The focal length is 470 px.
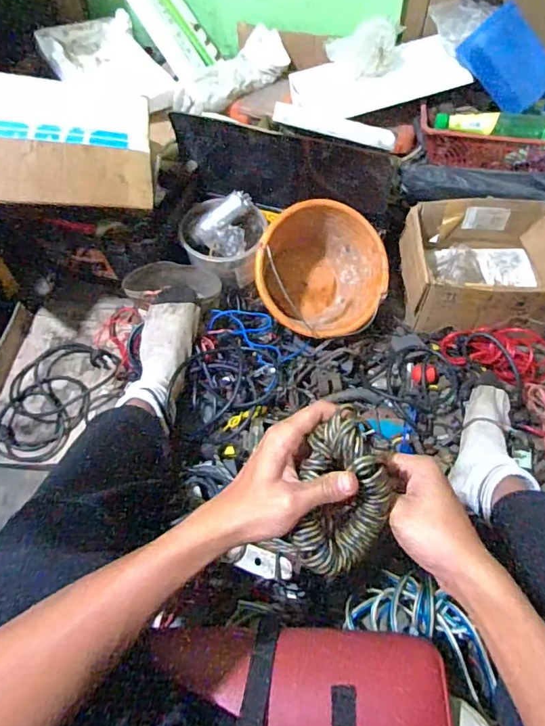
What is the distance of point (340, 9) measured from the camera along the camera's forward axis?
0.85 metres

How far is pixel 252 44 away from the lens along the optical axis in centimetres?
95.8

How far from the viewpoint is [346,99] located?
0.83 metres

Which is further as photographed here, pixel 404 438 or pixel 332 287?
pixel 332 287

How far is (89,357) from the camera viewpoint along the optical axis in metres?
0.95

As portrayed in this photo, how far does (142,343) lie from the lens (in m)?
0.85

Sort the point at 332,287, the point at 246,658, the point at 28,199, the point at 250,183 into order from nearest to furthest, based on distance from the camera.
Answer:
the point at 246,658
the point at 28,199
the point at 250,183
the point at 332,287

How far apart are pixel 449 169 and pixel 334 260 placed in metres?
0.29

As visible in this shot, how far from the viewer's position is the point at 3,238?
886 mm

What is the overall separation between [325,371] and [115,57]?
0.81m

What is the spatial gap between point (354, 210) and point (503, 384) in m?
0.44

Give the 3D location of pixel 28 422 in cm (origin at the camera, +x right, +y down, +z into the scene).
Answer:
(-43.6, 9.7, 91.0)

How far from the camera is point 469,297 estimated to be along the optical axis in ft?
2.56

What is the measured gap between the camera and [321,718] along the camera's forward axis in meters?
0.51

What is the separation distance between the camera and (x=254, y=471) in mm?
376

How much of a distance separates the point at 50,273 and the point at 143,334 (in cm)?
27.7

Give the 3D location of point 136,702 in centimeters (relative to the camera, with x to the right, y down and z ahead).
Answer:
(-11.9, 30.0, 48.2)

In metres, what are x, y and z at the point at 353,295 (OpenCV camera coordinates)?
(0.169, -0.144, 0.936)

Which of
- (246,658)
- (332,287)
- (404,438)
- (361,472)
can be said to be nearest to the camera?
(361,472)

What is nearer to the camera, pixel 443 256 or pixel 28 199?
pixel 28 199

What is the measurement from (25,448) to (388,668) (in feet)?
2.19

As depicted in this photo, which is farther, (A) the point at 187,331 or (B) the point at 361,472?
(A) the point at 187,331

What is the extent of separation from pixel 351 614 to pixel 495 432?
1.178 ft
